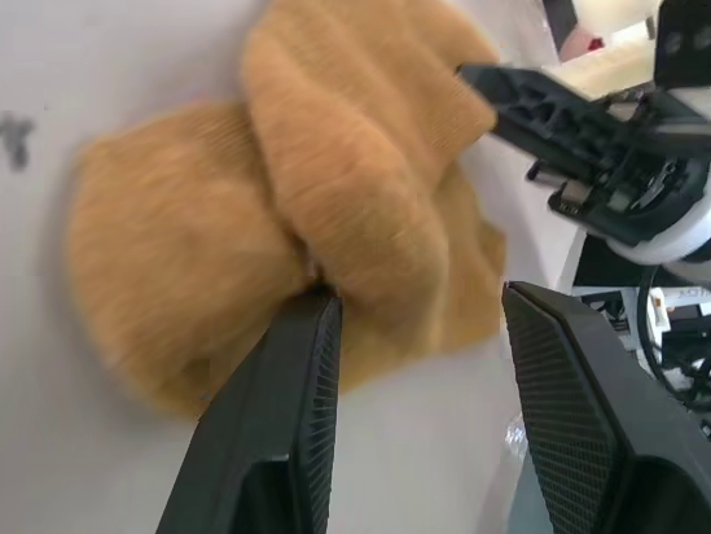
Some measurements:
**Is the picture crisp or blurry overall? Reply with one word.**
Blurry

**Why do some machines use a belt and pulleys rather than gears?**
For quieter, smoother power transfer over a distance

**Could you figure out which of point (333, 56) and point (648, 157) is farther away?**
Point (648, 157) is the more distant one.

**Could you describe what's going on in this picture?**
A crumpled orange-brown cloth lies on a pale surface, with two dark ridged gripper jaws reaching in from the bottom. Another black mechanical gripper touches the cloth's edge from the upper right. Some cables and assorted equipment show in the background on the right.

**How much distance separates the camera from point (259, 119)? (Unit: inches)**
It's about 4.0 in away.

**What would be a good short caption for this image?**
Two robot grippers with an orange-brown cloth

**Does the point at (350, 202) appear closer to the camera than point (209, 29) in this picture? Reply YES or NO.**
YES

